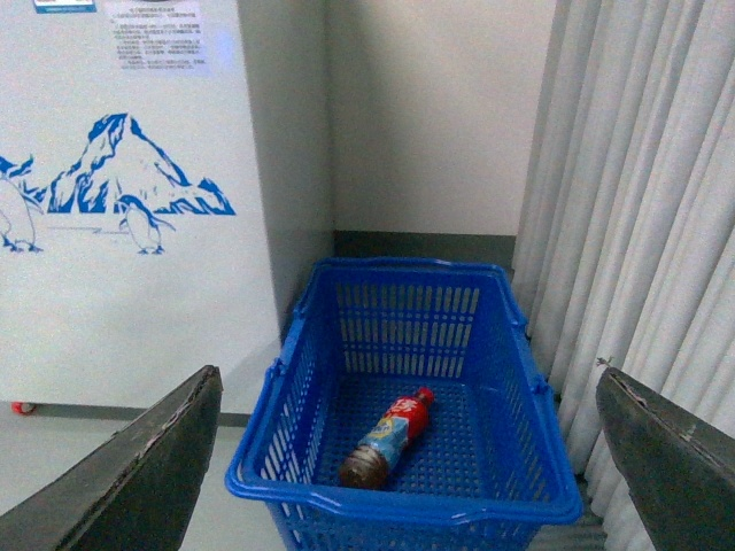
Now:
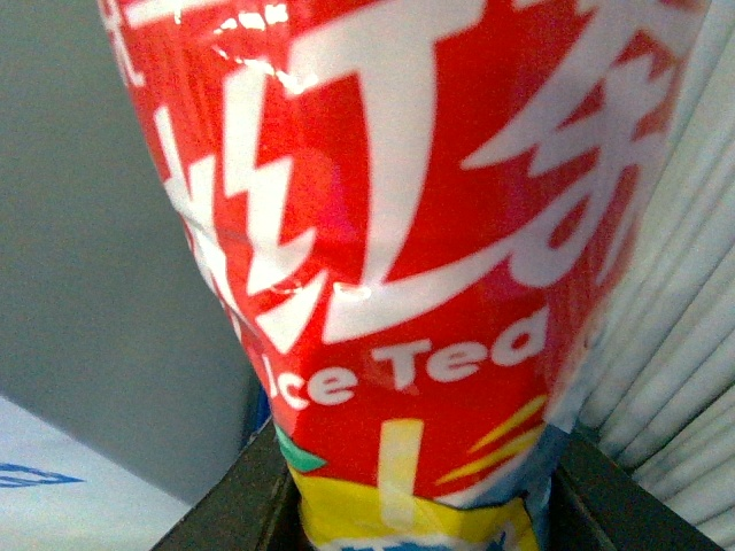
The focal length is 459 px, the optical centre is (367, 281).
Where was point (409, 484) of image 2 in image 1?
out of view
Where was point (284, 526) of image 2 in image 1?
on the gripper
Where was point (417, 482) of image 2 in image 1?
out of view
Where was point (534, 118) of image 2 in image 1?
out of view
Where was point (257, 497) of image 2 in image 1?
on the gripper
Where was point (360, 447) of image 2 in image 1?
out of view
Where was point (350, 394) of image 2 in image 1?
out of view
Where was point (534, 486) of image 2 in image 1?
on the gripper
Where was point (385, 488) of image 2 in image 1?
out of view
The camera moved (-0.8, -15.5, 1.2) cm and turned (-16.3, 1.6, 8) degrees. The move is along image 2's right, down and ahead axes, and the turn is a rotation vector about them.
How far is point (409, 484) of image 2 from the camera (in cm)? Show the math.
Same point in image 1: out of view, so can't triangulate
Depth ≈ 6.2 cm
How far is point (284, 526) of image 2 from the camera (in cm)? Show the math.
Same point in image 1: it moves with the camera, so can't triangulate
Depth ≈ 6.6 cm
